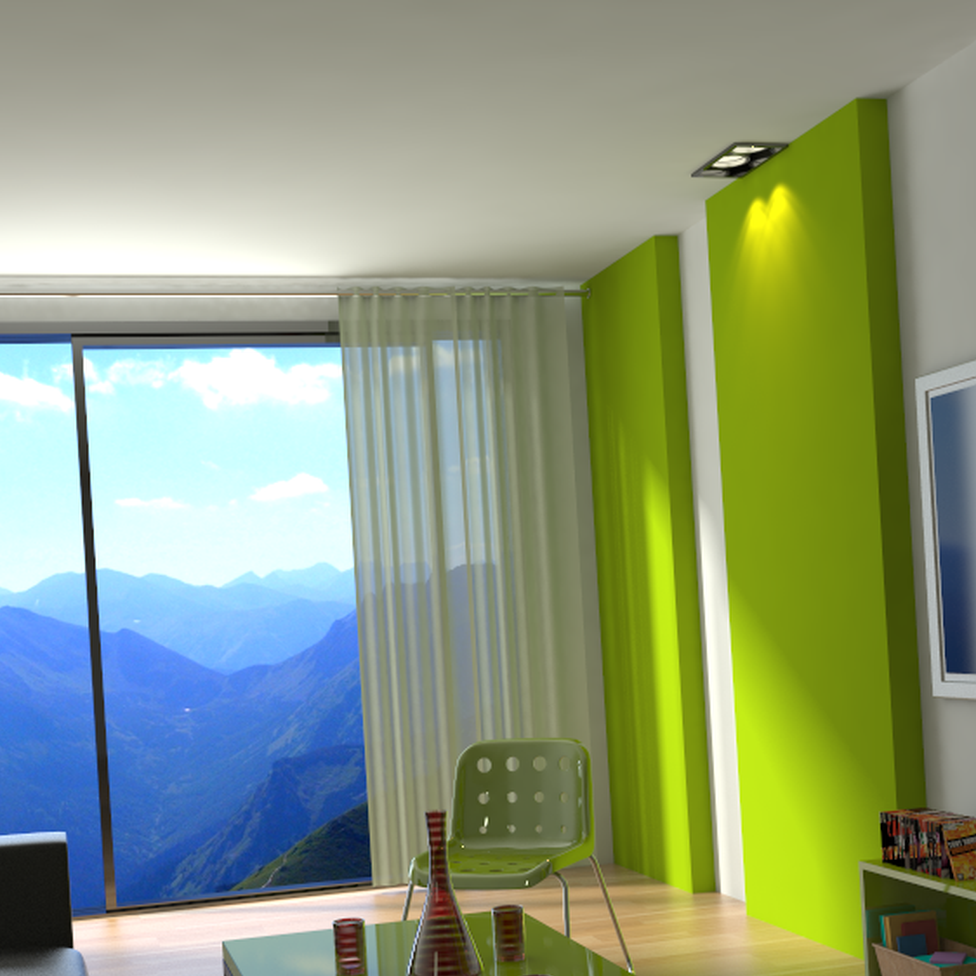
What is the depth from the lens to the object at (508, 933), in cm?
362.1
